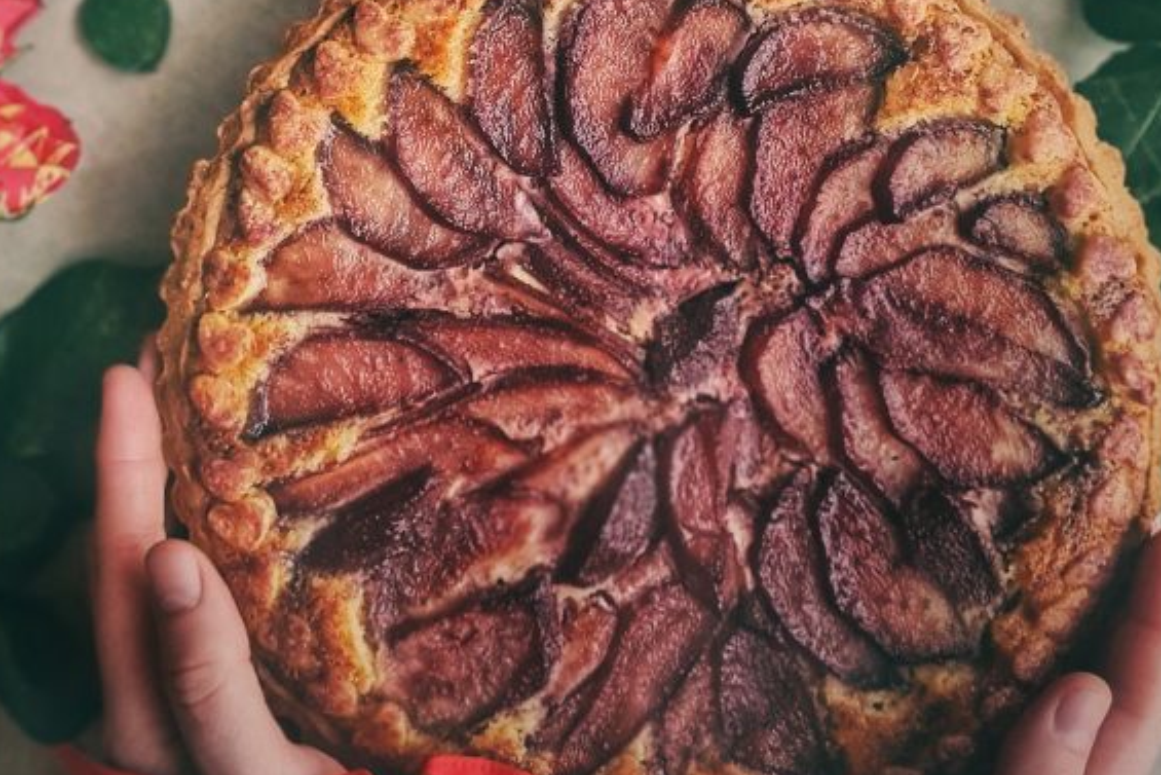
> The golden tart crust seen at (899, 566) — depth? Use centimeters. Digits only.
56.0
